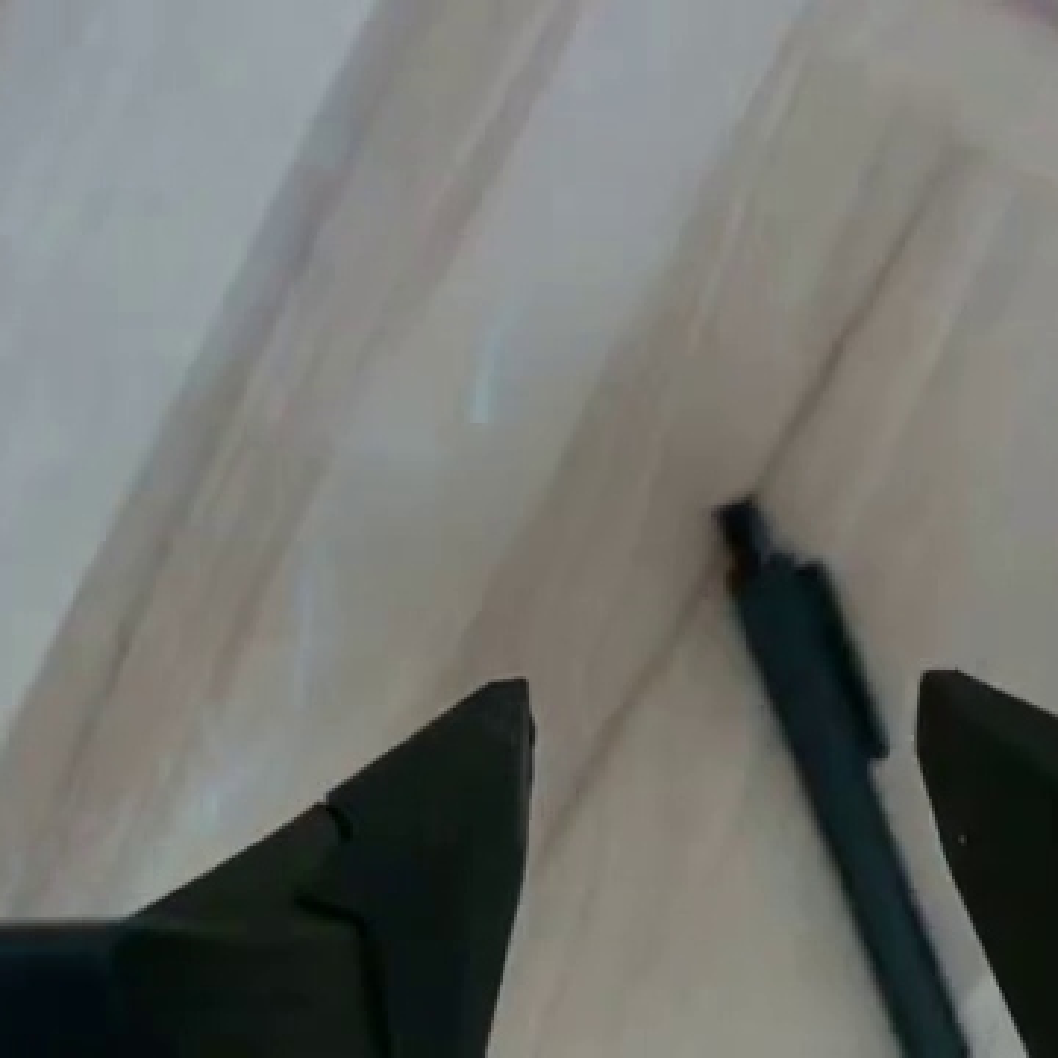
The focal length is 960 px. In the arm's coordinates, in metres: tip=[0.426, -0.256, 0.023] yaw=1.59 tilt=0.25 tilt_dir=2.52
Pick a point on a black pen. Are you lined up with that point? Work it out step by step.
Black pen: at (824, 747)
Spot straight below the gripper: (679, 652)
Gap right in the image ≈ 0.021 m
Gap up in the image ≈ -0.014 m
Image right, in the arm's axes = (cos(yaw), sin(yaw)) = (cos(1.59), sin(1.59)) = (-0.019, 1.000)
Image up, in the arm's axes = (-sin(yaw), cos(yaw)) = (-1.000, -0.019)
Move = gap right * image right + gap up * image up = 0.021 * (-0.019, 1.000) + (-0.014) * (-1.000, -0.019) = (0.014, 0.021) m
Goal = tip + move = (0.426, -0.256) + (0.014, 0.021) = (0.440, -0.235) m
Length of the move = sqrt(0.014^2 + 0.021^2) = 0.025 m
Lined up (within 0.02 m)? 0.025 >= 0.02, so no
